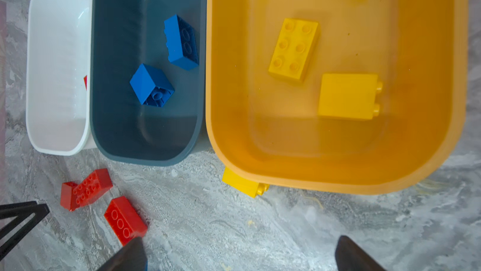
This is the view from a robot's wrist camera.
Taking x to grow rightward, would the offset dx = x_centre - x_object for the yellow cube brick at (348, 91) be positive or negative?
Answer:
negative
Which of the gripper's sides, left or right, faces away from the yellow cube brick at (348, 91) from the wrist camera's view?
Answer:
left
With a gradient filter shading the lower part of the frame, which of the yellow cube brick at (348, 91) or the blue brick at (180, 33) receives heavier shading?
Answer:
the yellow cube brick
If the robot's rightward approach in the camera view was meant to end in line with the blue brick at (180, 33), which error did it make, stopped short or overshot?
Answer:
overshot
